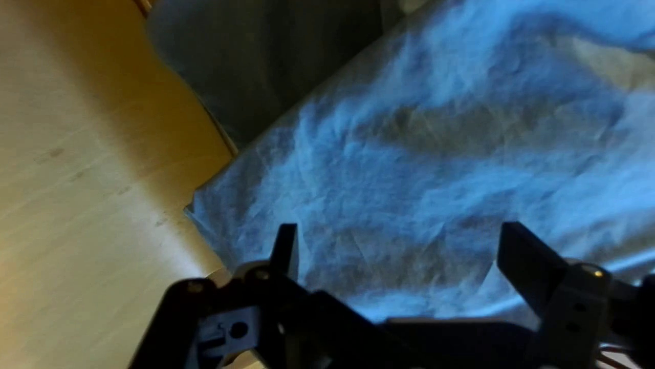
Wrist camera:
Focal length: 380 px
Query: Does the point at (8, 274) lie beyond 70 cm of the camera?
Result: no
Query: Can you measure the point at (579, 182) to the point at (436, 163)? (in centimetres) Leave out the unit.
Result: 6.5
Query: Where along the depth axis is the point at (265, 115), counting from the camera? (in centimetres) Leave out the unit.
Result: 26.6
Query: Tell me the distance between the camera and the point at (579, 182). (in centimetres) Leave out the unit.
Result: 17.5
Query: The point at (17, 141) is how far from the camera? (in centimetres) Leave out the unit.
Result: 30.3
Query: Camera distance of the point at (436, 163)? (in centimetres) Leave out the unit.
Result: 18.4
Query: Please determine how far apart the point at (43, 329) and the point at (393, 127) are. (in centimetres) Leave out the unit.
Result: 34.4
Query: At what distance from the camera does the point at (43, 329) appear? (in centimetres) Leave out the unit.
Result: 32.1
